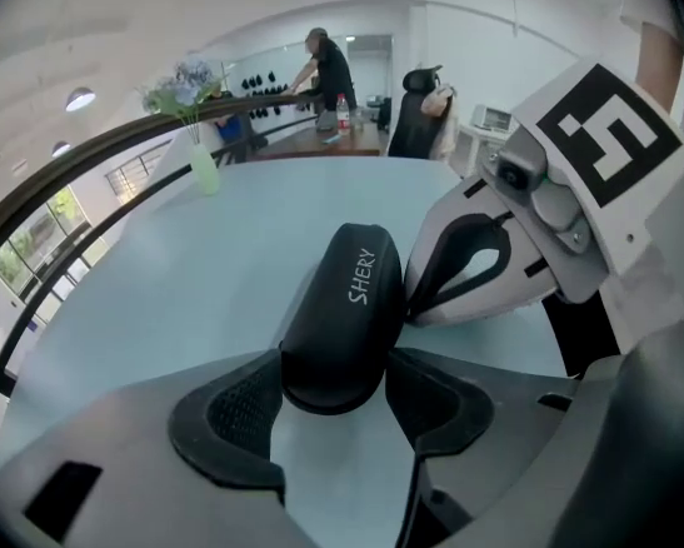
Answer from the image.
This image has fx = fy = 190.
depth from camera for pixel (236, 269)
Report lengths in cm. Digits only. 21.3
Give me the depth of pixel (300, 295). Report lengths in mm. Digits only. 186
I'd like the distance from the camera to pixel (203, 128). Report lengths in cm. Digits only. 161.6
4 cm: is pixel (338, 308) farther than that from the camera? Yep
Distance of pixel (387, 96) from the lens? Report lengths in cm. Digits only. 322.9
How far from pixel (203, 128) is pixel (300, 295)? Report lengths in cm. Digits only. 287.5
